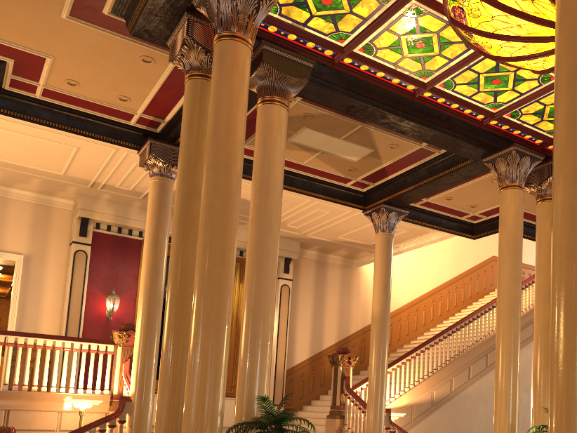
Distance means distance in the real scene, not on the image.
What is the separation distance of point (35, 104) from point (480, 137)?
20.9 ft

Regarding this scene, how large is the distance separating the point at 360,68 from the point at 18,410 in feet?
22.7

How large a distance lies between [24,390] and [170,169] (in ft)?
13.1

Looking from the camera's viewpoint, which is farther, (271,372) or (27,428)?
(271,372)

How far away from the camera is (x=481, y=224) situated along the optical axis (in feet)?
43.1

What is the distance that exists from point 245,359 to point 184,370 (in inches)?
27.2

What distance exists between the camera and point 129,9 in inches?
286

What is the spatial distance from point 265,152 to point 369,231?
804 cm

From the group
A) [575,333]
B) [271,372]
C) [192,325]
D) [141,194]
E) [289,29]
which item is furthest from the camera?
[271,372]

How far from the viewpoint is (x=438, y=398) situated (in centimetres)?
1300

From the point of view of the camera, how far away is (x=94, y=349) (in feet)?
32.8

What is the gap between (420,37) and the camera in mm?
7319

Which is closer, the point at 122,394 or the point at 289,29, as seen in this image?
the point at 289,29

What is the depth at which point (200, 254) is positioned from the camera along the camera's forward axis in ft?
18.4

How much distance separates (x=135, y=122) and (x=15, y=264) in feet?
17.3

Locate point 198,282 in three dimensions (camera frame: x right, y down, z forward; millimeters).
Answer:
(-790, 587, 5526)

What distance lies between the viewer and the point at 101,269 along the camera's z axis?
13.9m

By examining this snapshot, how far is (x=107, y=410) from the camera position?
32.1 ft

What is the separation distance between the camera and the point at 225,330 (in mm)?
5423

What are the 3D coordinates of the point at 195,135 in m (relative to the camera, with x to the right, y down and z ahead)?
(-0.94, -0.80, 6.70)

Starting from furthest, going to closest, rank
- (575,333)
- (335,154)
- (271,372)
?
1. (271,372)
2. (335,154)
3. (575,333)

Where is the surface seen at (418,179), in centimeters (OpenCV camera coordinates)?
(224, -64, 1073)

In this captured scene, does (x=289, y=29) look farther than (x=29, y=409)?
No
